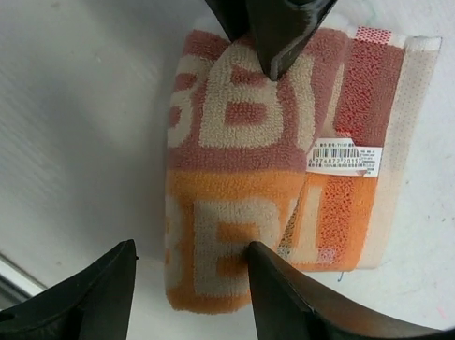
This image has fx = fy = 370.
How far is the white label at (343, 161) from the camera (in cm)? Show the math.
Actual size ≈ 1.8 cm
Opposite edges: (343, 174), (345, 138)
Apparent size = √((345 − 343)² + (174 − 138)²) = 36 px
Depth = focal length × actual size / apparent size = 370 × 1.8 / 36 = 18.5 cm
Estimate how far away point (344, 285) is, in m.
0.250
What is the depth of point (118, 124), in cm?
18.2
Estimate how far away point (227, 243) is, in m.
0.151
